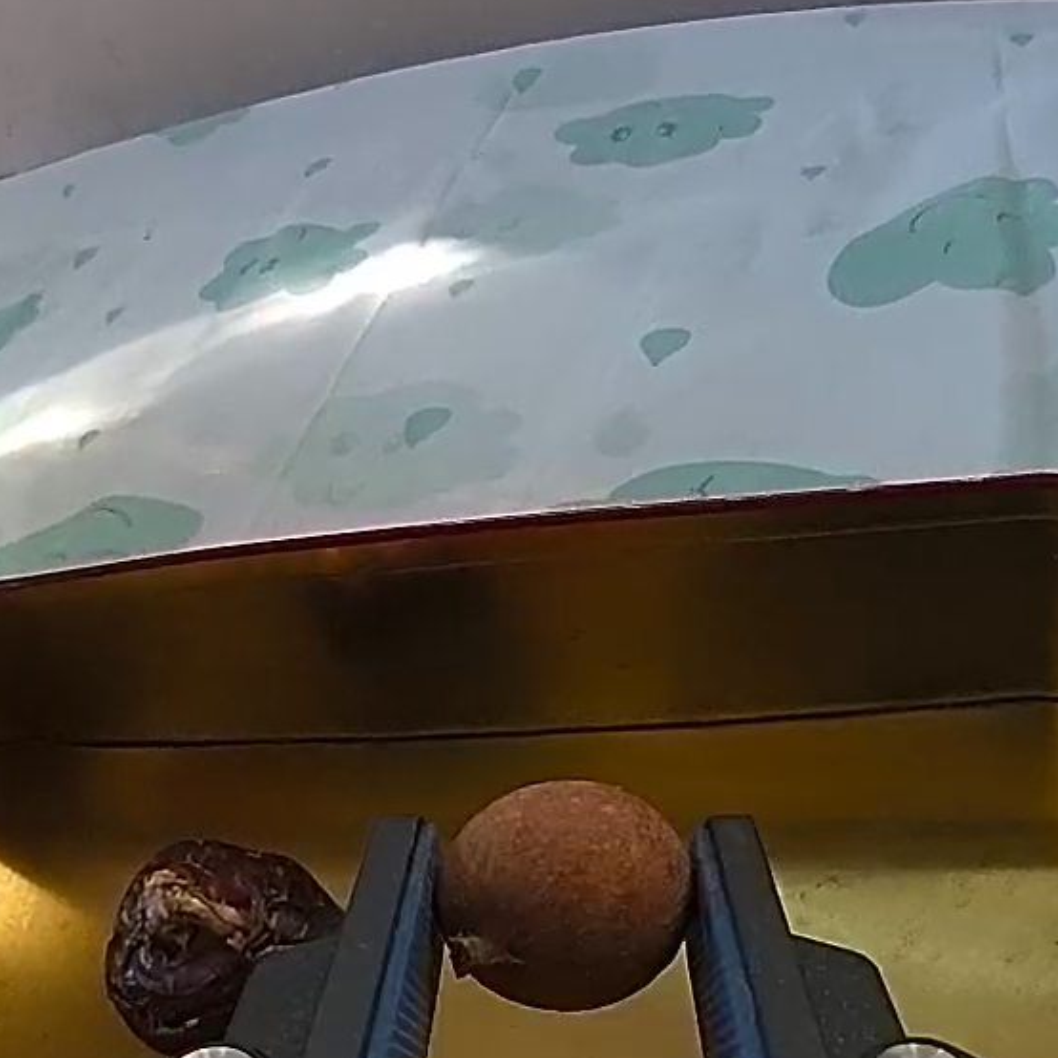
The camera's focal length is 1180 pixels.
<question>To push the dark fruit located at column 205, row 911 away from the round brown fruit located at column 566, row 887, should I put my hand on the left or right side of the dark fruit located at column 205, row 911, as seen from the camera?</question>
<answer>right</answer>
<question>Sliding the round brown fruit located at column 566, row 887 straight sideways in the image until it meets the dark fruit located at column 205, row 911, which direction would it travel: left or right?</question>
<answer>left</answer>
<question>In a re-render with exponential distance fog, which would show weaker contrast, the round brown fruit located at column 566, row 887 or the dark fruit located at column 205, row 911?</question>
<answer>the dark fruit</answer>
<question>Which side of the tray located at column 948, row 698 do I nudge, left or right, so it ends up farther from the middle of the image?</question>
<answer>left</answer>
